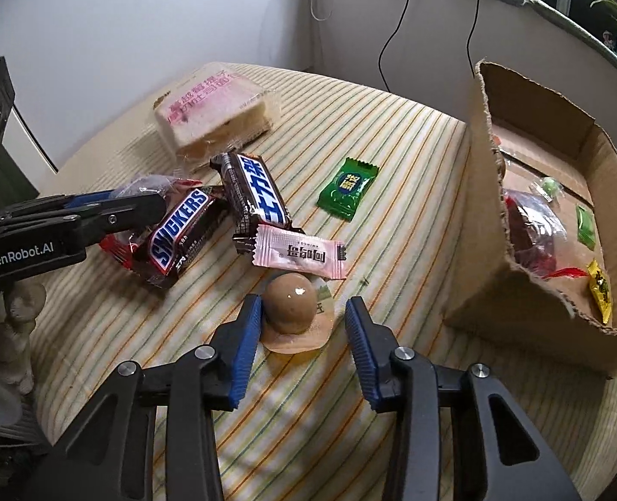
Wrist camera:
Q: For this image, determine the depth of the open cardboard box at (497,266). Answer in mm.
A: 74 millimetres.
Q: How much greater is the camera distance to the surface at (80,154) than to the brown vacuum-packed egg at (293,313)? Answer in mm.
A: 116 millimetres.
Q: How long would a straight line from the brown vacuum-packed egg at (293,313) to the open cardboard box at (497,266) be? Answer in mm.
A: 85 millimetres.
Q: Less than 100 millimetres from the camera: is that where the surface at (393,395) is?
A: Yes.
